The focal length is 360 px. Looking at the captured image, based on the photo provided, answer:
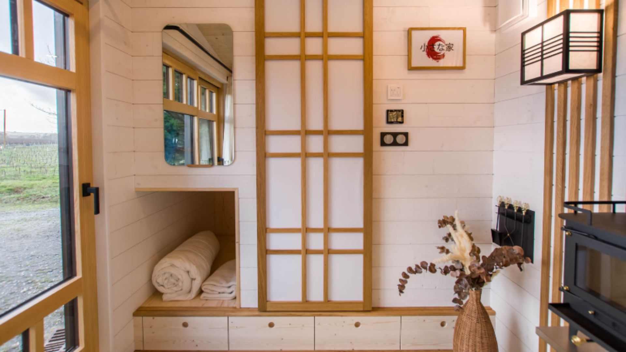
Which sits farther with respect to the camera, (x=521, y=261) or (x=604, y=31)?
(x=521, y=261)

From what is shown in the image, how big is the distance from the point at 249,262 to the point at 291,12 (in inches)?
59.6

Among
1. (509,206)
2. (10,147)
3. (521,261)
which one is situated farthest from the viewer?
(509,206)

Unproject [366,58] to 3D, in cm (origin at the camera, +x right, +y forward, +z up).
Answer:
(31, 209, 68)

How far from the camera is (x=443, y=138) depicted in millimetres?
2191

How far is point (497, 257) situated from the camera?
180 centimetres

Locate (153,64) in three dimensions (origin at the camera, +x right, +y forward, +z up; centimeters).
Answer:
(-94, 213, 66)

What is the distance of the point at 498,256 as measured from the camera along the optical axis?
5.90 feet

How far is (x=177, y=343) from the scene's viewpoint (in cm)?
220

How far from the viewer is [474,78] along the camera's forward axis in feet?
7.14

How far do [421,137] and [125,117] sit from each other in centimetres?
174

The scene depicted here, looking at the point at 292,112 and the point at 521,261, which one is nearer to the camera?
the point at 521,261

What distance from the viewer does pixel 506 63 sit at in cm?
206

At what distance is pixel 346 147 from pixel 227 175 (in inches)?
28.9

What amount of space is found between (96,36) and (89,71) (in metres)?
0.18

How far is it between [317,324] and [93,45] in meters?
1.95

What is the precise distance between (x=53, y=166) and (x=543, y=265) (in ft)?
7.63

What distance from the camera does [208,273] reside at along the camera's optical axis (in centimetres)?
255

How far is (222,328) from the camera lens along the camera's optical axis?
2.19 meters

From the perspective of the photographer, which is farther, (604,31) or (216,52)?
(216,52)

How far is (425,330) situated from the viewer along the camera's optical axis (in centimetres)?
221

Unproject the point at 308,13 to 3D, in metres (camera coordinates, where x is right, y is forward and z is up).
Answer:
(-0.03, 2.10, 0.95)

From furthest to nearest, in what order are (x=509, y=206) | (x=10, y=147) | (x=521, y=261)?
(x=509, y=206) > (x=521, y=261) > (x=10, y=147)
